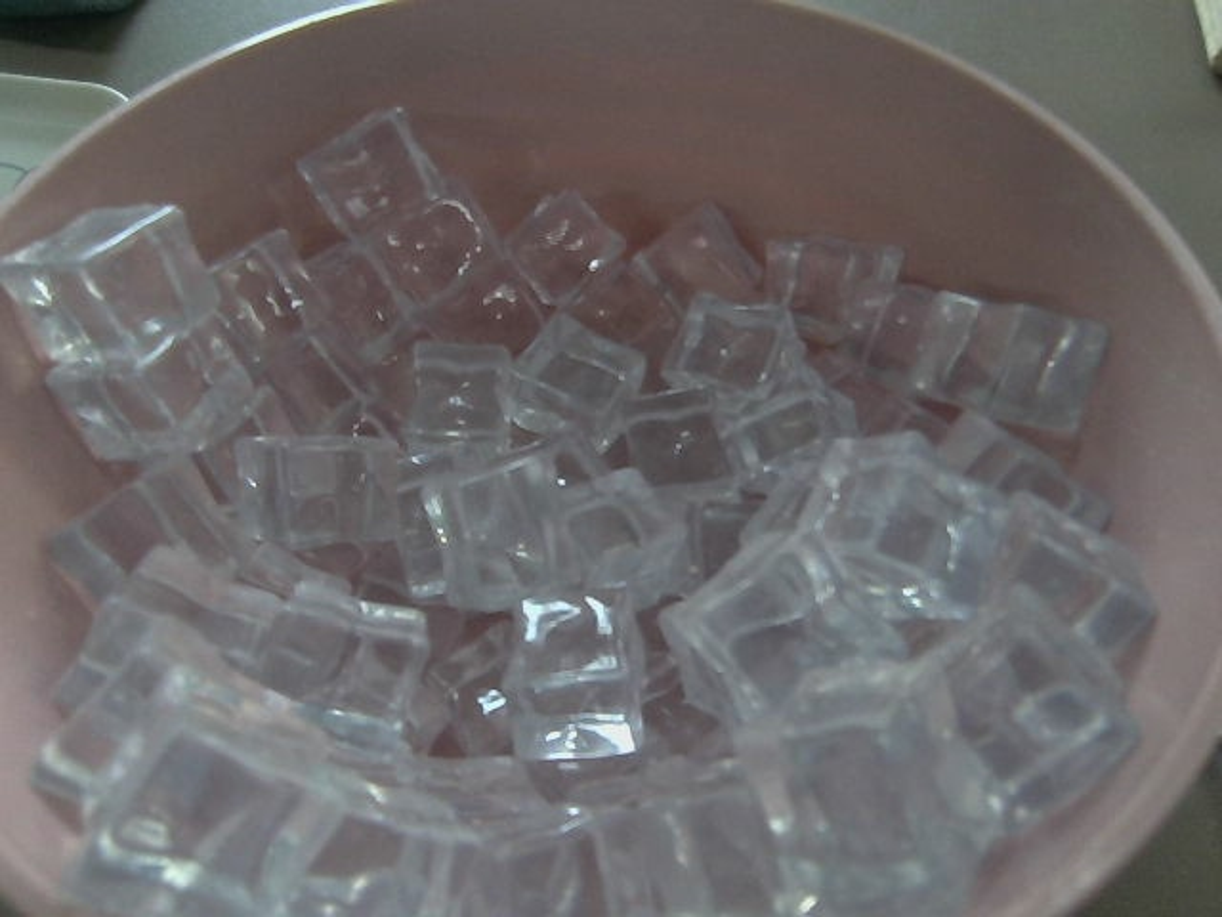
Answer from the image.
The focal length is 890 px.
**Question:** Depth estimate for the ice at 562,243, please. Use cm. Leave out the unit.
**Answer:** 23

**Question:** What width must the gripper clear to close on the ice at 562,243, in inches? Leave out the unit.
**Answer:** 1

